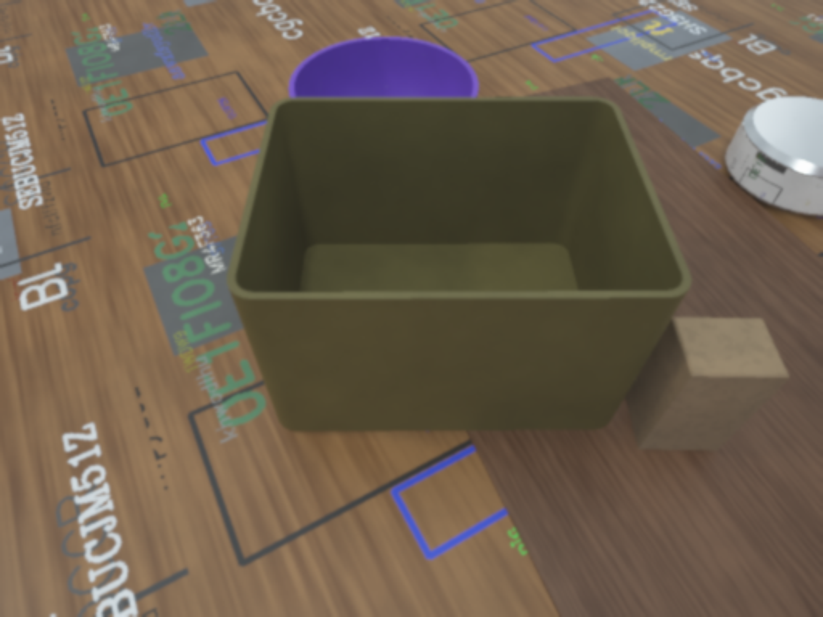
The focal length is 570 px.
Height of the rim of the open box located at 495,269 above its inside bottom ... 3.6in
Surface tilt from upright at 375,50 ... 2°
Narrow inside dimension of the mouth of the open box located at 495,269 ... 4.5in
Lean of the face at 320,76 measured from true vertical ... 6°
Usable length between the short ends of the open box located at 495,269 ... 6.0in
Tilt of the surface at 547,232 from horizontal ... 90°
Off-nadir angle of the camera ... 39°
